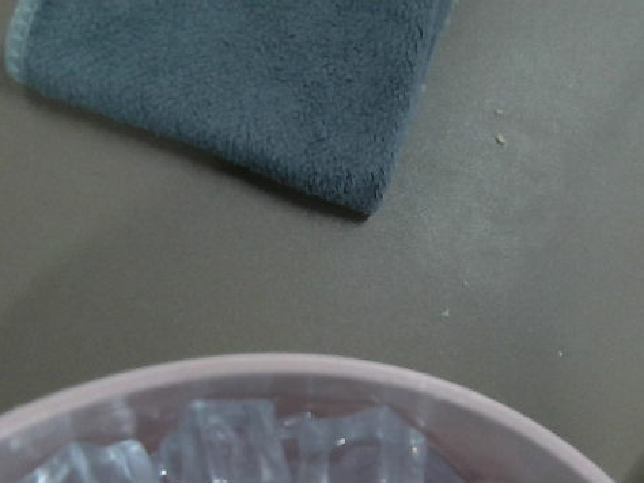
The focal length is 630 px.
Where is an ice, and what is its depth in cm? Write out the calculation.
Position in the image: (362, 460)
Edge pixels: (298, 473), (425, 456)
Span in pixels = sqrt((425 - 298)^2 + (473 - 456)^2) = 128 px
Actual span: about 3.5 cm
Depth = focal length * actual span / span in pixels = 630 * 3.5 / 128 = 17.2 cm
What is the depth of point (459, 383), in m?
0.223
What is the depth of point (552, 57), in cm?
24.3
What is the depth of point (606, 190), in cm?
24.4
